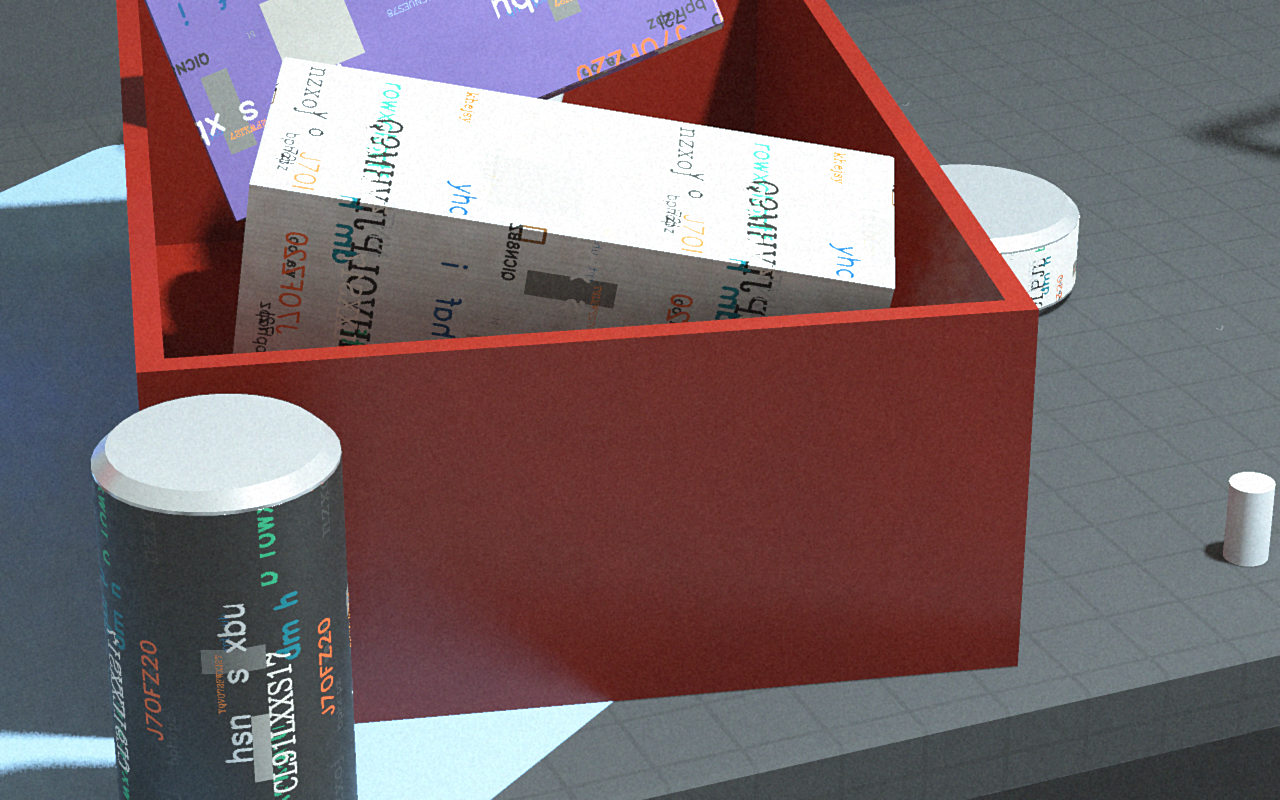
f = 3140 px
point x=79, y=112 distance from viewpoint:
156.6 centimeters
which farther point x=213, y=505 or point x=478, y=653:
point x=478, y=653
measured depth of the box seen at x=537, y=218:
91.9 centimeters
